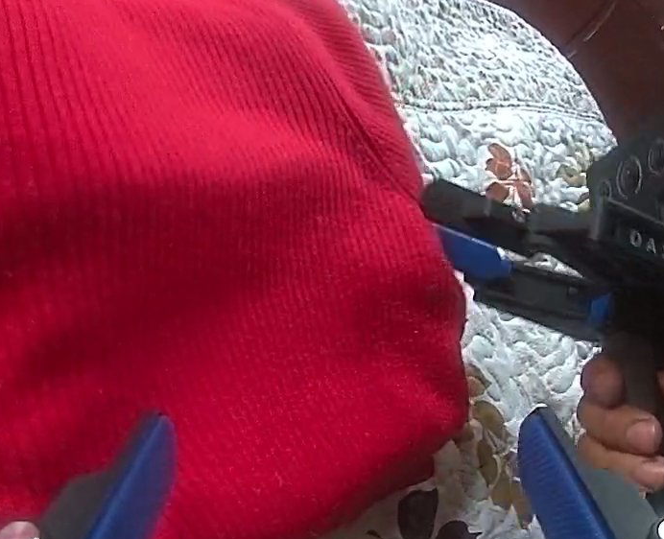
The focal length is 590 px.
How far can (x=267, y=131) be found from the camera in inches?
8.16

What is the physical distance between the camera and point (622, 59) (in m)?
0.939

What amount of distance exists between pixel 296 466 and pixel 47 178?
10.6cm

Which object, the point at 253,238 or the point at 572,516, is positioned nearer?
the point at 572,516

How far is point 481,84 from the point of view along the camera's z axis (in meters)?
0.479

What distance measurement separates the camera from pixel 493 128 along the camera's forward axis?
0.446 metres

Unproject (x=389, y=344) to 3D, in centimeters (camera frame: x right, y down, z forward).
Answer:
(2.2, 2.9, 22.3)

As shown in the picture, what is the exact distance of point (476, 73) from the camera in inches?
19.11

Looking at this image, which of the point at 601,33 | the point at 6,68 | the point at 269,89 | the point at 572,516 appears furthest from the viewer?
the point at 601,33

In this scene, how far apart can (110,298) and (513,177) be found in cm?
35.7

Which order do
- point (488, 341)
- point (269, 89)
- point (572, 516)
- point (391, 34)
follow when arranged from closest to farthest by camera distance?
point (572, 516), point (269, 89), point (488, 341), point (391, 34)

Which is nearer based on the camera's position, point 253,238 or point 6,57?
point 6,57

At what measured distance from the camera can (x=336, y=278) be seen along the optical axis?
0.212 metres

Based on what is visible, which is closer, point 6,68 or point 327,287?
point 6,68

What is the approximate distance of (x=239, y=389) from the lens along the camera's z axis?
0.170 meters

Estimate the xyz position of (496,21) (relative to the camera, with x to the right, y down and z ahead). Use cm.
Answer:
(17.7, -26.9, 58.2)

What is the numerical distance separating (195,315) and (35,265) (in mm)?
52

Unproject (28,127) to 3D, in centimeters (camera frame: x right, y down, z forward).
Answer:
(-7.5, -3.5, 12.8)

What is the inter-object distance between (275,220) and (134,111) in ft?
0.200

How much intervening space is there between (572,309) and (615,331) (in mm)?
29

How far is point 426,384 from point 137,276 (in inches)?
4.98

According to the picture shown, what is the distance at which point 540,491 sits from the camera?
0.103 metres

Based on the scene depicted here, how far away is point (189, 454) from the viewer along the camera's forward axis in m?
0.147
